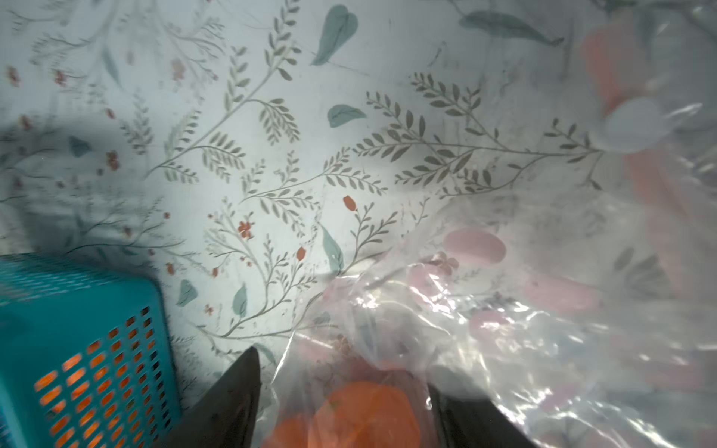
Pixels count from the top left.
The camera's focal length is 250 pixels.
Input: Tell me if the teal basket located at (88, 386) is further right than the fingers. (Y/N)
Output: N
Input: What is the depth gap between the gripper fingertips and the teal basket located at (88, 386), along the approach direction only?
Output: It's 44mm.
